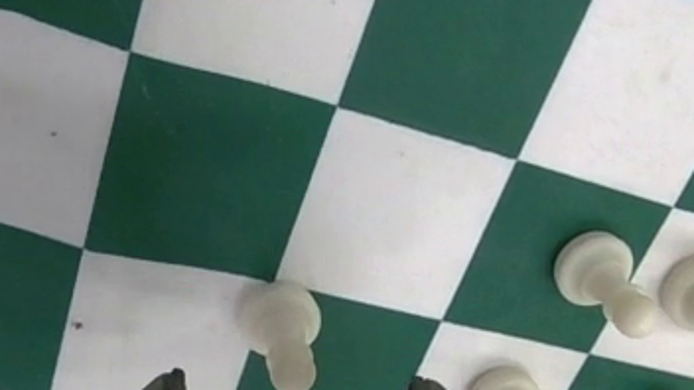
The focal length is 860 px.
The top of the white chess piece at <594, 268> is 0.024 m above the tabletop.
